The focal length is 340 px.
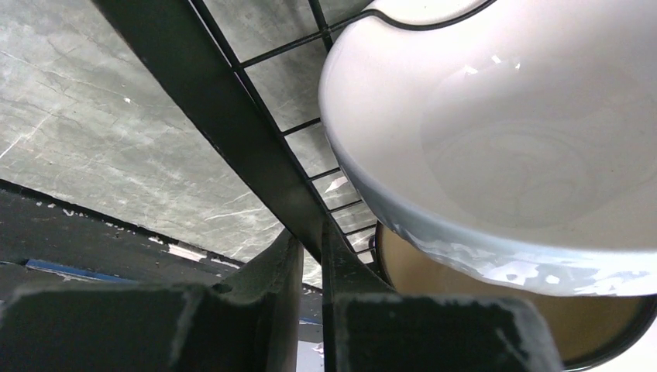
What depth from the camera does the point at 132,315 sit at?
1.27 inches

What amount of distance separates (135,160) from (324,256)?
12.6 cm

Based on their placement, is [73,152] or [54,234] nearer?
[73,152]

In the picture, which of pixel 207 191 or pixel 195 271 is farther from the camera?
pixel 195 271

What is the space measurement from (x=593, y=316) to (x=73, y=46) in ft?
0.753

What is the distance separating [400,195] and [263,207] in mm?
169

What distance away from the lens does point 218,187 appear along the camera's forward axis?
0.201 metres

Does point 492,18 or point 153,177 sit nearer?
point 492,18

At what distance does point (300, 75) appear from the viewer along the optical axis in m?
0.153

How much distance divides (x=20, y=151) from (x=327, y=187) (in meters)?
0.159

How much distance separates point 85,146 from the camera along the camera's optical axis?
15.7 centimetres

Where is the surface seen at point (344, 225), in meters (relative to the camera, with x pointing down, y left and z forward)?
(0.029, -0.013, 0.266)

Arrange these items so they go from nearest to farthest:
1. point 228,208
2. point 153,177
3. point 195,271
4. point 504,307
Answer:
point 504,307
point 153,177
point 228,208
point 195,271

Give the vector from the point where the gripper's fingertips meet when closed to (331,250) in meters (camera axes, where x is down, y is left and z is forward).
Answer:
(0.002, -0.007, -0.047)

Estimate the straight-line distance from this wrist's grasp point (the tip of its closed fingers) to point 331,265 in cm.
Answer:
5.8

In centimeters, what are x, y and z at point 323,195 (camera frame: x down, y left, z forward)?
(0.5, 0.3, 22.9)

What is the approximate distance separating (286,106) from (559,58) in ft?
0.377

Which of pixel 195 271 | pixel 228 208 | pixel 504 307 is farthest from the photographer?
pixel 195 271

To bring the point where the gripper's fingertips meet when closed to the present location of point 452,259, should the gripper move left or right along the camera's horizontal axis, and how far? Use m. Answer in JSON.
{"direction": "right", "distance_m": 0.034}

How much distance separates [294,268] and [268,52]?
0.089m

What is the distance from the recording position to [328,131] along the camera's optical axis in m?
0.087

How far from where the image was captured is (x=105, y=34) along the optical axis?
0.122 m

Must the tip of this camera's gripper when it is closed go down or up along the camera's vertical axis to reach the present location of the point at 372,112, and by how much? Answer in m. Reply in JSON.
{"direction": "up", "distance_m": 0.042}

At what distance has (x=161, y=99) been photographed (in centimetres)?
14.8

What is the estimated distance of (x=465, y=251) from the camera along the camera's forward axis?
67 millimetres

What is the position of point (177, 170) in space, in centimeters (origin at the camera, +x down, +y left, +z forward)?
(-1.0, 8.2, 18.2)

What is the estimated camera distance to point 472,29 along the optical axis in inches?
5.09
